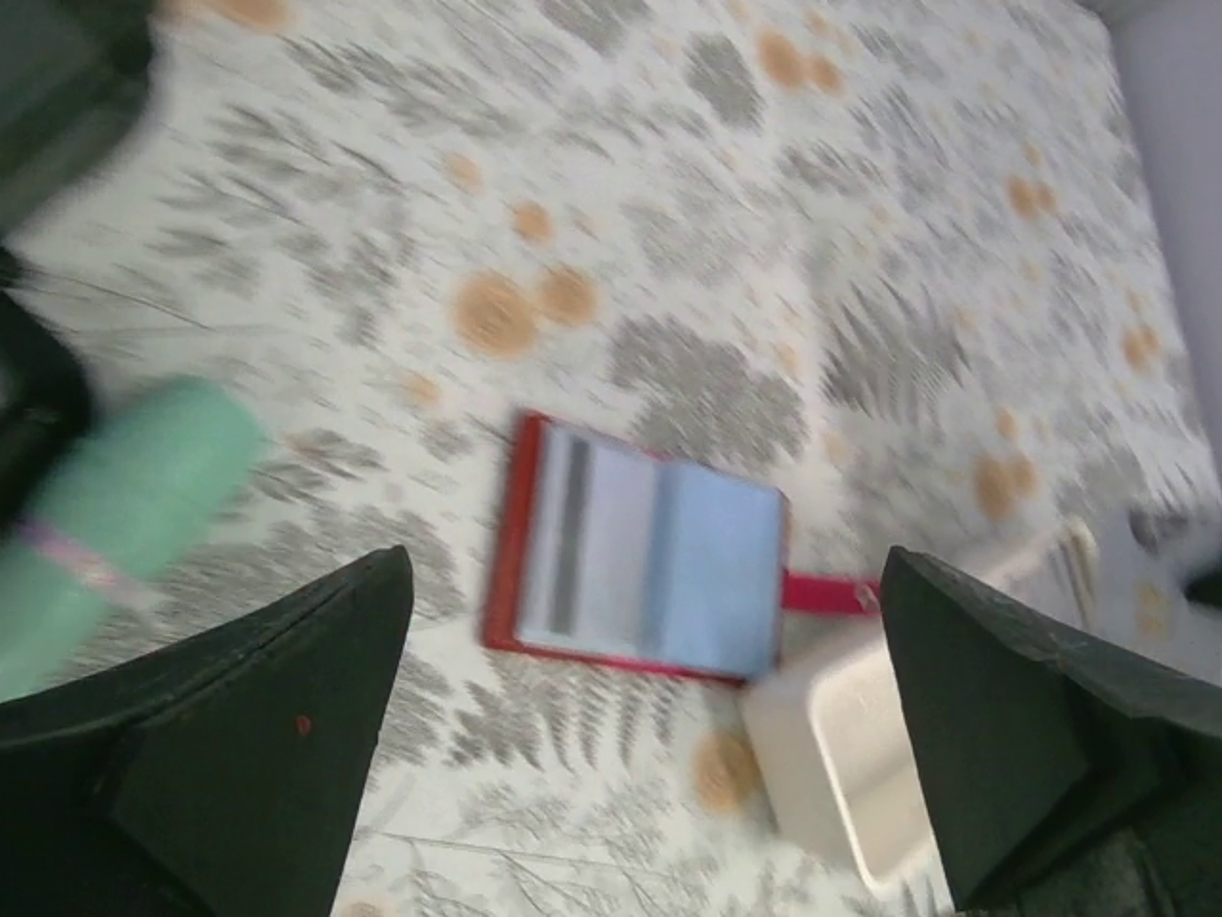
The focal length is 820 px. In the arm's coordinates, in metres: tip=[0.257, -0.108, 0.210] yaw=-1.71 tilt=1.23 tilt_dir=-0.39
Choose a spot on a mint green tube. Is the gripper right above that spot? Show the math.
Mint green tube: pixel (144, 482)
Where the gripper would land: (353, 638)
Offset right in the picture: about -0.076 m
Offset up in the picture: about 0.040 m
Picture right, in the arm's axes = (cos(yaw), sin(yaw)) = (cos(-1.71), sin(-1.71)) = (-0.139, -0.990)
Picture up, in the arm's axes = (-sin(yaw), cos(yaw)) = (0.990, -0.139)
Move = offset right * picture right + offset up * picture up = -0.076 * (-0.139, -0.990) + 0.040 * (0.990, -0.139) = (0.050, 0.070) m
New position = tip + move = (0.257, -0.108) + (0.050, 0.070) = (0.307, -0.038) m
Length of the move = sqrt(0.050^2 + 0.070^2) = 0.086 m
Lined up (within 0.02 m)? 0.086 >= 0.02, so no
